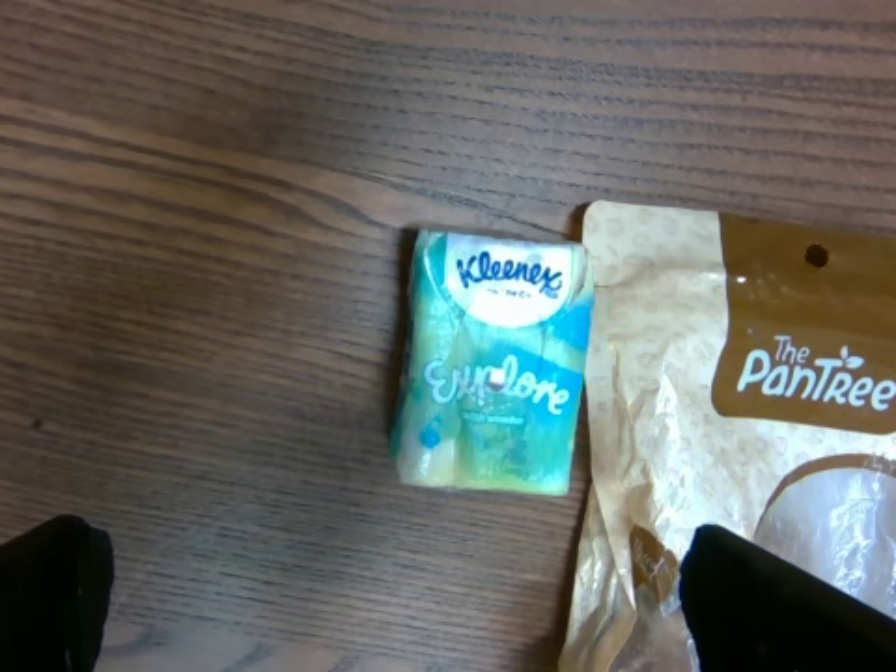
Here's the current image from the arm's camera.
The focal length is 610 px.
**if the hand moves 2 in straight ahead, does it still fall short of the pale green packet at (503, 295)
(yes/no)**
Yes.

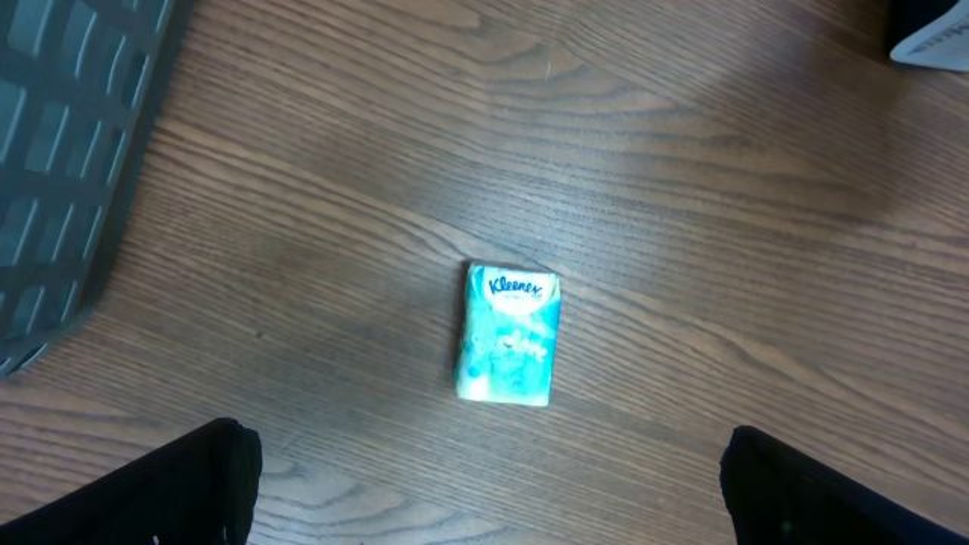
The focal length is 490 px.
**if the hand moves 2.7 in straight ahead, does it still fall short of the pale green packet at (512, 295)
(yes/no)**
Yes.

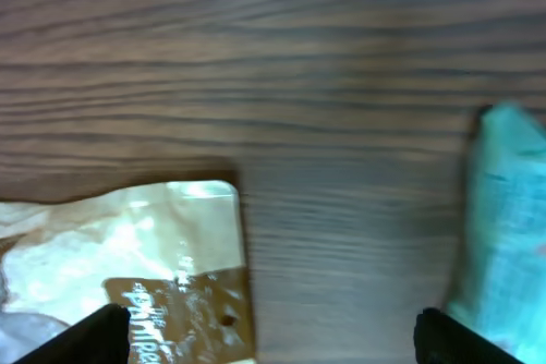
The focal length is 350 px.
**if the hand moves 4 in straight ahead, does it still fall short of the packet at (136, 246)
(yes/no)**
No.

